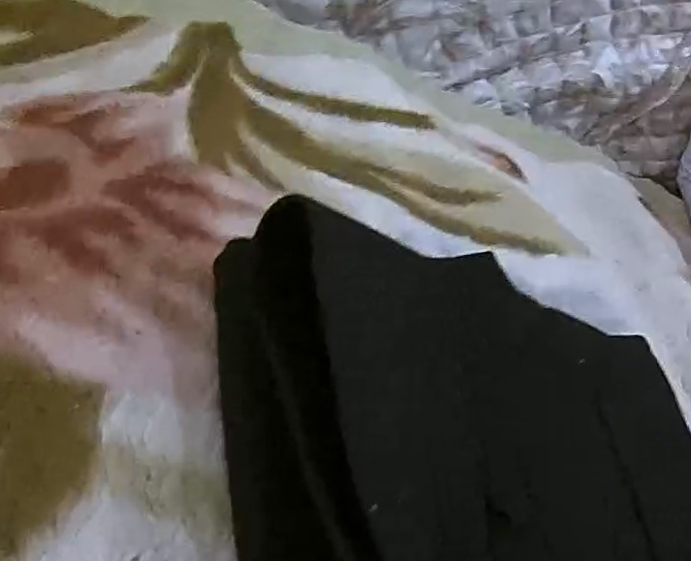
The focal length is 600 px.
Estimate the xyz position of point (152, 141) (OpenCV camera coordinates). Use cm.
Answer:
(-7.8, -5.9, 23.1)

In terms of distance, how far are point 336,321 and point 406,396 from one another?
2.4 cm

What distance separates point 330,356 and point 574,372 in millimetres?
122

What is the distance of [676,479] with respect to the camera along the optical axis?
19.8 centimetres

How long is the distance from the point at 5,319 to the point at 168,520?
70 mm

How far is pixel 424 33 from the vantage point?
459 millimetres

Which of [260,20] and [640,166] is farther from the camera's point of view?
[640,166]

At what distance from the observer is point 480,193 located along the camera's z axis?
320mm

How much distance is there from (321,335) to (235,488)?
4.1 cm

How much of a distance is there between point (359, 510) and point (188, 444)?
52mm

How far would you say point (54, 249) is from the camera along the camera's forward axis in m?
0.16

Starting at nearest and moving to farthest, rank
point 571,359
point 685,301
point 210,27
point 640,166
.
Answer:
point 571,359 → point 210,27 → point 685,301 → point 640,166

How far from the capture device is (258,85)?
32.3 cm

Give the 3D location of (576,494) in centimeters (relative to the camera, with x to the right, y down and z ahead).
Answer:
(7.1, 6.4, 16.4)

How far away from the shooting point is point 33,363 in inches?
5.33

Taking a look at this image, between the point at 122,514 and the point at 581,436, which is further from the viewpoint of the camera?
the point at 581,436

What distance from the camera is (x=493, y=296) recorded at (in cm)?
23.0

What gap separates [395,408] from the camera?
13.2cm

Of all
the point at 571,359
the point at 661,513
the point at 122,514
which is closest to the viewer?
the point at 122,514

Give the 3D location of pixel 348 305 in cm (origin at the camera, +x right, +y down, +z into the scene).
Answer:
(0.1, 0.6, 14.5)

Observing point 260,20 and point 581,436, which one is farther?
point 260,20

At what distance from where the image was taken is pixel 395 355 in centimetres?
14.5

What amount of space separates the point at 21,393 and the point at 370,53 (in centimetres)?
34.7
